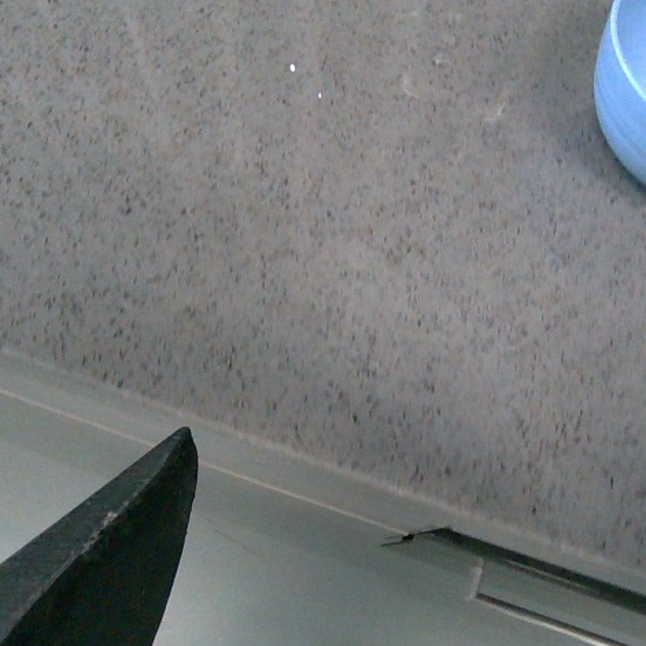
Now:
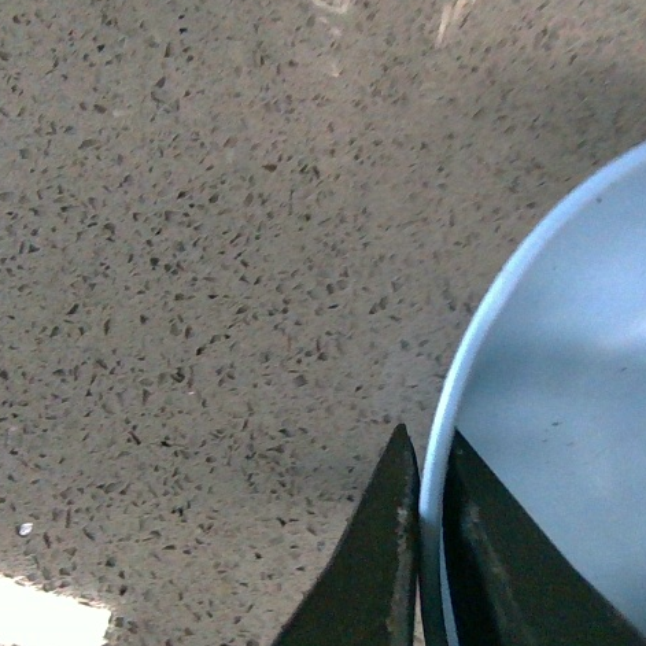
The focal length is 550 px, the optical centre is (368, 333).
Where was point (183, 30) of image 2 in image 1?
out of view
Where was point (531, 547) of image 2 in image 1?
on the gripper
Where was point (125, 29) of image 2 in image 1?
out of view
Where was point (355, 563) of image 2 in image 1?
on the gripper
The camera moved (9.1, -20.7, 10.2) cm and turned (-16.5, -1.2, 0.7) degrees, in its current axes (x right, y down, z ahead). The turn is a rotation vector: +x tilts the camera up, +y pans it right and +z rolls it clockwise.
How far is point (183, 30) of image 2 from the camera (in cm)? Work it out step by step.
In image 1: out of view, so can't triangulate
Depth: about 14.2 cm
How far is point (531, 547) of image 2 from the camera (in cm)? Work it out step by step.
In image 1: it moves with the camera, so can't triangulate
Depth: about 6.9 cm
